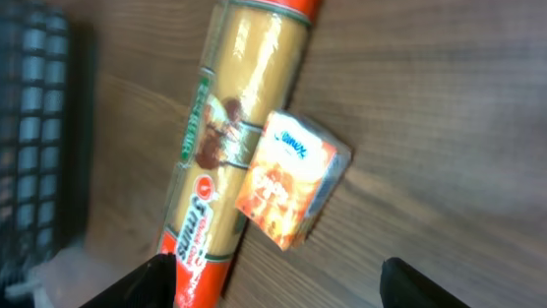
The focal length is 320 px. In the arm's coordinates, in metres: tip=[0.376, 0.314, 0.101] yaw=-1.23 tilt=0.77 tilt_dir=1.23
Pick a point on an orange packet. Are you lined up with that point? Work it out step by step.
Orange packet: pixel (300, 160)
Going straight down, the gripper lands at: (397, 220)
Offset right in the image ≈ -0.046 m
Offset up in the image ≈ 0.034 m
Image right, in the arm's axes = (cos(yaw), sin(yaw)) = (cos(-1.23), sin(-1.23)) = (0.334, -0.942)
Image up, in the arm's axes = (-sin(yaw), cos(yaw)) = (0.942, 0.334)
Move = offset right × image right + offset up × image up = -0.046 × (0.334, -0.942) + 0.034 × (0.942, 0.334) = (0.017, 0.055) m
Target = tip + move = (0.376, 0.314) + (0.017, 0.055) = (0.393, 0.369) m
Distance to move = √(0.017² + 0.055²) = 0.058 m
Lined up (within 0.02 m)? 0.058 ≥ 0.02, so no
